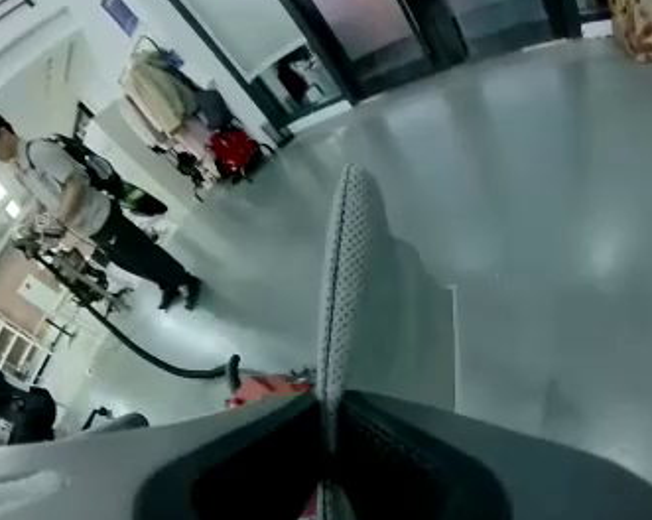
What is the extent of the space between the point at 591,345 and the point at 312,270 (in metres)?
1.028

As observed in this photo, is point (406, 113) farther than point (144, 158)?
No

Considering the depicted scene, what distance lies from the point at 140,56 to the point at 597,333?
313.9cm

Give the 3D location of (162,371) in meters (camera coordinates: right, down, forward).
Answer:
(-0.936, 0.641, 1.535)

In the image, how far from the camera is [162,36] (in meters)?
1.953

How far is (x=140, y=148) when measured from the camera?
3.073 metres

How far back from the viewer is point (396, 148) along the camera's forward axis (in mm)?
1487

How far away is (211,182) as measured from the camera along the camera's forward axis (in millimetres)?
3360

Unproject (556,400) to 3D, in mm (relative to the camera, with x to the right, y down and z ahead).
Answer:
(491, 308, 505)

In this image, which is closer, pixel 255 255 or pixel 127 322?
pixel 255 255

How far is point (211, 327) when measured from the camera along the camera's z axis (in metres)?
1.513

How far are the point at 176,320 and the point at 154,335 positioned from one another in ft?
0.859

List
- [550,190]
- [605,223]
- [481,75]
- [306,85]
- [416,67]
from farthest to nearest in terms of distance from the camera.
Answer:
1. [306,85]
2. [416,67]
3. [481,75]
4. [550,190]
5. [605,223]

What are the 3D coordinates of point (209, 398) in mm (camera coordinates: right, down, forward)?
(-505, 604, 1184)

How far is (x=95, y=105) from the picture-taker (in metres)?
3.243

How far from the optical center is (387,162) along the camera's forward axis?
1.467 m

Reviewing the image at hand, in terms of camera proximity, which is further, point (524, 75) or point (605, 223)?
point (524, 75)

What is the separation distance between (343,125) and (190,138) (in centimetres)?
140.3

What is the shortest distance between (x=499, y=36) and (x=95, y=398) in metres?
3.900

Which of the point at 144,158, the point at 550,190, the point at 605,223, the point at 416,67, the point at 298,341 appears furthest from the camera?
the point at 144,158

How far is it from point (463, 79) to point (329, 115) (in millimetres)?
1251

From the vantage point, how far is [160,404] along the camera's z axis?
1.371 metres

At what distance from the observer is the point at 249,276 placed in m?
1.590
